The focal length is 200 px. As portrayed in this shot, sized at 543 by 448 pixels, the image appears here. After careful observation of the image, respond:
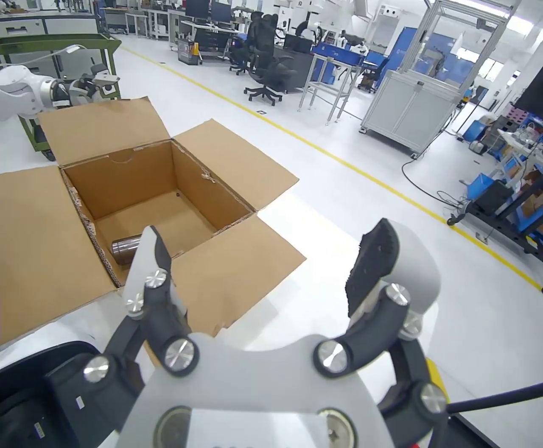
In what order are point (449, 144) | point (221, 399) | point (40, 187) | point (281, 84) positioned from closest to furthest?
point (221, 399) < point (40, 187) < point (281, 84) < point (449, 144)

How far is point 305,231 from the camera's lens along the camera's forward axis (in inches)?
22.54

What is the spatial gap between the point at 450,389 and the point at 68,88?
183.3 centimetres

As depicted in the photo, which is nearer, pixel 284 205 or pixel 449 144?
pixel 284 205

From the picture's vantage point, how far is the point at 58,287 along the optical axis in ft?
0.749

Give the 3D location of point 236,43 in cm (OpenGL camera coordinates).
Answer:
(-49.1, 360.0, -400.4)

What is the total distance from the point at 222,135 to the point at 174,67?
14.005 ft

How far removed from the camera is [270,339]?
382 mm

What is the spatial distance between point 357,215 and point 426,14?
9.653 feet

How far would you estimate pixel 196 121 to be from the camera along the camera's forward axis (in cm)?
225.2

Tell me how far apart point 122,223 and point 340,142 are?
111.33 inches

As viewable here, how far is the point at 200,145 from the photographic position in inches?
18.67

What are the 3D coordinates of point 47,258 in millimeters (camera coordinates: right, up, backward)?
(-269, -51, -247)

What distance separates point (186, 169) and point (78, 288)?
33.9 centimetres

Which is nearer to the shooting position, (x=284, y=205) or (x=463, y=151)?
(x=284, y=205)

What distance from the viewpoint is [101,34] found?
1.235 m

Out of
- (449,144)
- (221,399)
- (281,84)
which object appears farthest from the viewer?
(449,144)

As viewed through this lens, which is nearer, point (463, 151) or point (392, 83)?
point (392, 83)

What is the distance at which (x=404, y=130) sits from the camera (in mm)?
2775

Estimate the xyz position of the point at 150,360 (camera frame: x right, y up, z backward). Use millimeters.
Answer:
(-184, -239, -333)

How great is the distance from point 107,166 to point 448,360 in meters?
1.694

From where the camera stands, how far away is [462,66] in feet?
7.654

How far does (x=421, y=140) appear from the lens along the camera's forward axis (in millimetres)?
2681
